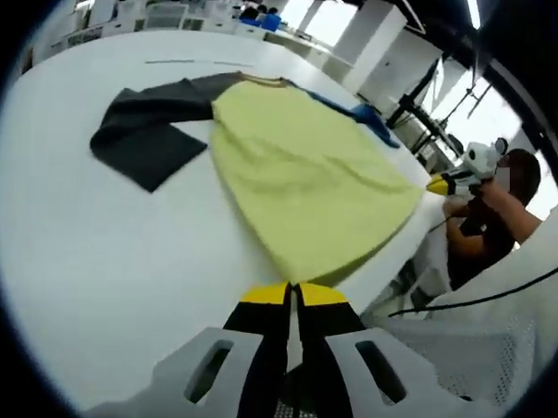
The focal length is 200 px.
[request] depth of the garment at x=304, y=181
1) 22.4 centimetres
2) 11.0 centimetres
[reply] 1) 22.4 centimetres
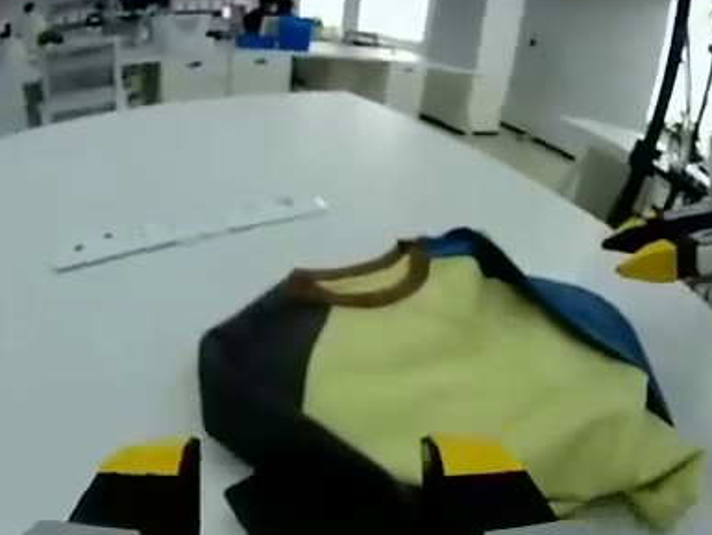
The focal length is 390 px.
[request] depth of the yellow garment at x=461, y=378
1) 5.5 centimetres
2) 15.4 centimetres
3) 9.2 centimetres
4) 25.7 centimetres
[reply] 4) 25.7 centimetres
